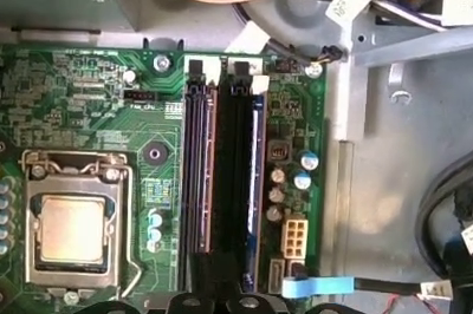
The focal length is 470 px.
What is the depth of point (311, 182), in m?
0.224
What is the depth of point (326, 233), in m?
0.238
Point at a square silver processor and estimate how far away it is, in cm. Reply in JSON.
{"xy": [71, 231], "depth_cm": 22.1}
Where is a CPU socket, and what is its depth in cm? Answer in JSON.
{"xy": [79, 193], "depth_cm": 22.2}
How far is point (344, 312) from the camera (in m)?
0.110
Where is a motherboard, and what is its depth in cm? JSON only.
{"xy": [0, 188], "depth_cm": 21.9}
